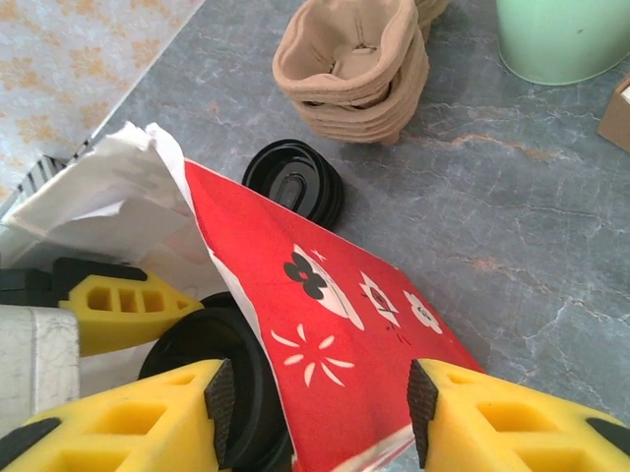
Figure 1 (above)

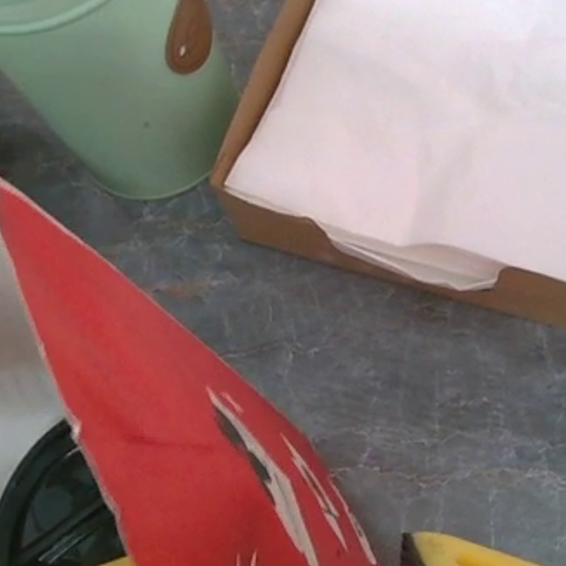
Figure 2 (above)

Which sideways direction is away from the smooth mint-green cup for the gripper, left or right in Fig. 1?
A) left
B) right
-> A)
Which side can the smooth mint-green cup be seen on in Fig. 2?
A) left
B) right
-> A)
